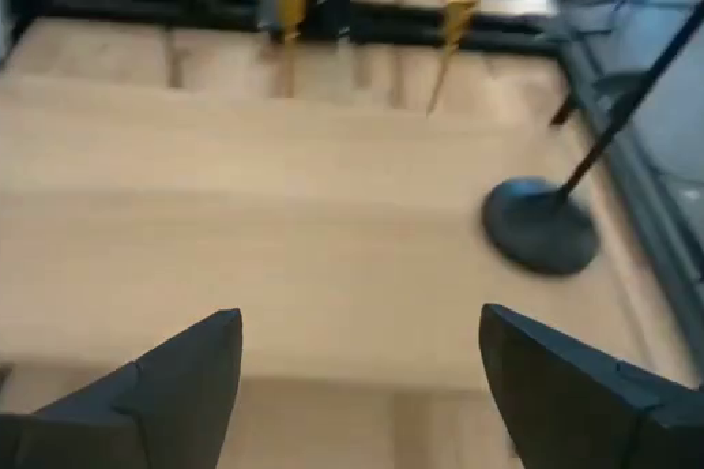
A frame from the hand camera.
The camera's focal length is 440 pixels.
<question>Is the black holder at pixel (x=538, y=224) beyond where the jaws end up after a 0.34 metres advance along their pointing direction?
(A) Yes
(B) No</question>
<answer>B</answer>
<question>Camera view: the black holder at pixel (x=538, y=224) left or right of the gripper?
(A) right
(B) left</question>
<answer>A</answer>
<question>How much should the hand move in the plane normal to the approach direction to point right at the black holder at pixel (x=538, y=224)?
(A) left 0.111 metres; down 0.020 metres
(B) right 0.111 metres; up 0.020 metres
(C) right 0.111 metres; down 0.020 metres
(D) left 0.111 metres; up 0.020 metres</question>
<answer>C</answer>
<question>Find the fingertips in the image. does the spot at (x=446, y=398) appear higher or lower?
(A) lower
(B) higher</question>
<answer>A</answer>
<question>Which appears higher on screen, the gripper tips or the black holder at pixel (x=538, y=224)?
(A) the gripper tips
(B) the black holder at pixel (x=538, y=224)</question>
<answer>B</answer>
